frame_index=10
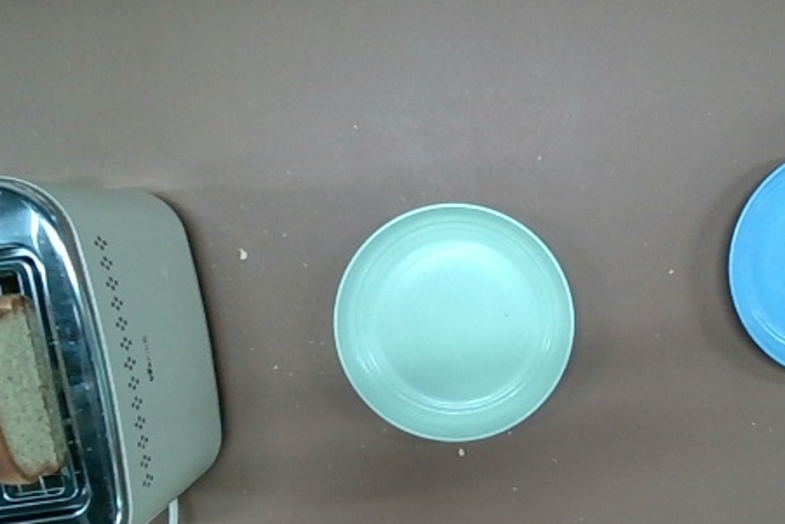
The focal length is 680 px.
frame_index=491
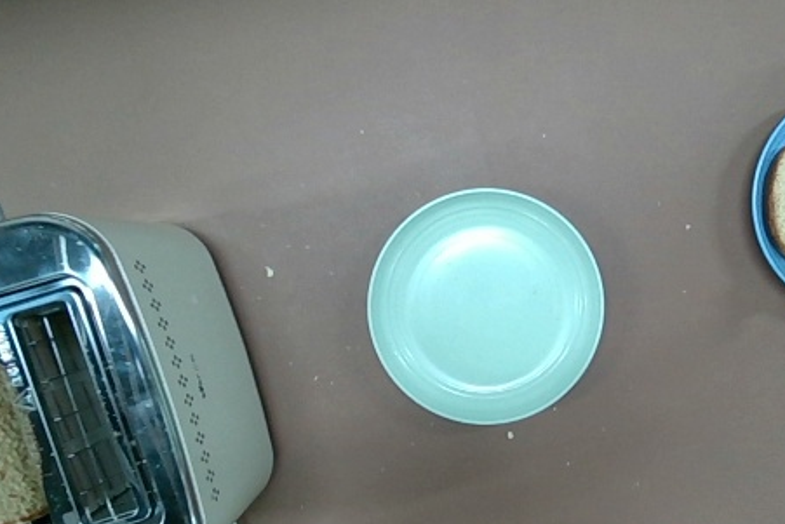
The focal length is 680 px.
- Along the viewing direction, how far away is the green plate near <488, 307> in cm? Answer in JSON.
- {"estimate_cm": 58.5}
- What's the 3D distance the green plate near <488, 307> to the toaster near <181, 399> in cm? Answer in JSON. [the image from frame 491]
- {"estimate_cm": 25.7}
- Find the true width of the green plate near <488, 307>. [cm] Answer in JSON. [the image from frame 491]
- {"estimate_cm": 20.0}
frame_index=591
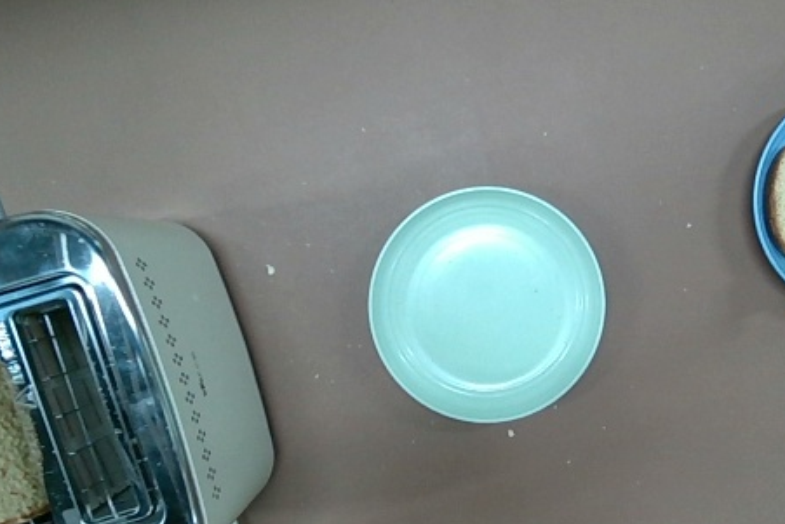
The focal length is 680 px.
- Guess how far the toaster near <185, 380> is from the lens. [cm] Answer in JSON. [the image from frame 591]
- {"estimate_cm": 44.3}
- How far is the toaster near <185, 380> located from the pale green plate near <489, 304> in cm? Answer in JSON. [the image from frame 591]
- {"estimate_cm": 25.2}
